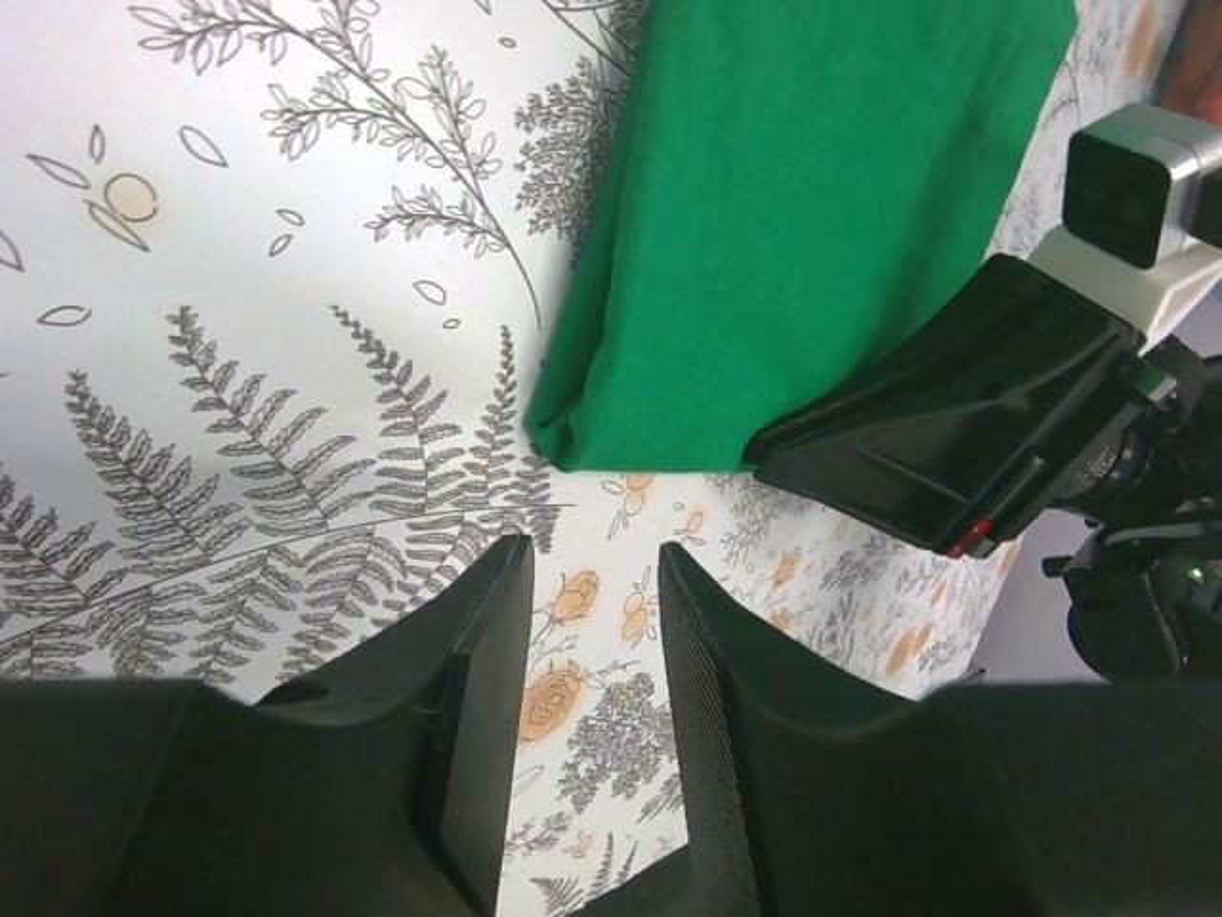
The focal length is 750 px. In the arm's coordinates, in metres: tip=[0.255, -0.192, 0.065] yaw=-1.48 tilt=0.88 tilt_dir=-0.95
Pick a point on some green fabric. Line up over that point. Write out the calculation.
Green fabric: pixel (816, 157)
Where the gripper would land: (439, 473)
Offset right in the picture ≈ 0.131 m
Offset up in the picture ≈ 0.064 m
Picture right, in the arm's axes = (cos(yaw), sin(yaw)) = (cos(-1.48), sin(-1.48)) = (0.091, -0.996)
Picture up, in the arm's axes = (-sin(yaw), cos(yaw)) = (0.996, 0.091)
Move = offset right × picture right + offset up × picture up = 0.131 × (0.091, -0.996) + 0.064 × (0.996, 0.091) = (0.076, -0.125) m
Goal = tip + move = (0.255, -0.192) + (0.076, -0.125) = (0.331, -0.317) m
Distance to move = √(0.076² + (-0.125)²) = 0.146 m
Lined up to begin with (within 0.02 m)? 0.146 ≥ 0.02, so no
